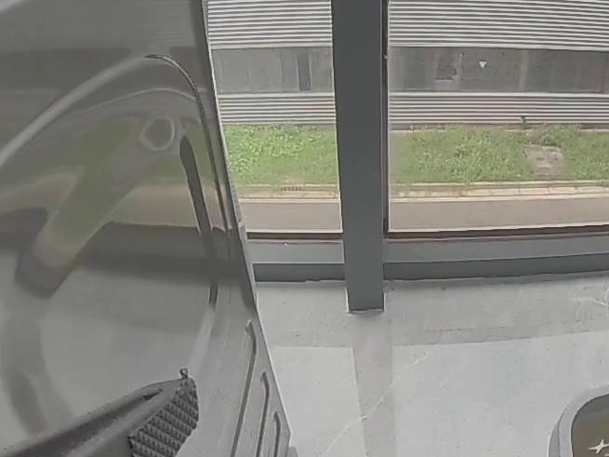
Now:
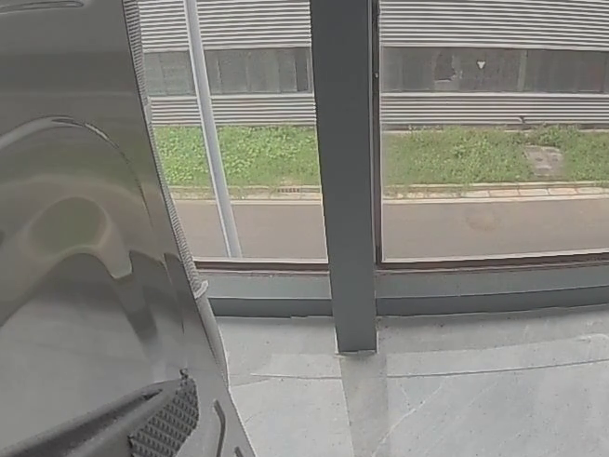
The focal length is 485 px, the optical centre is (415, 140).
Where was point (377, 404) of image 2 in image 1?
[383, 355]
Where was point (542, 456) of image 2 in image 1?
[534, 402]
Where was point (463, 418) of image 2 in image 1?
[462, 368]
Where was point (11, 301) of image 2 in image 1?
[125, 182]
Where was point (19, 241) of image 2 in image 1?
[132, 140]
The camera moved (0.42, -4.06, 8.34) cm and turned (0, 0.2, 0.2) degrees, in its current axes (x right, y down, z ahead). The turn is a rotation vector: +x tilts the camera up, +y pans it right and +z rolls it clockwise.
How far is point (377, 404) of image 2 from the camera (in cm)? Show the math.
Same point in image 1: (383, 355)
Lens distortion: too large to triangulate
Estimated depth ≈ 65.7 cm
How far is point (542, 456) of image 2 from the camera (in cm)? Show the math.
Same point in image 1: (534, 402)
Lens distortion: too large to triangulate
Estimated depth ≈ 57.9 cm
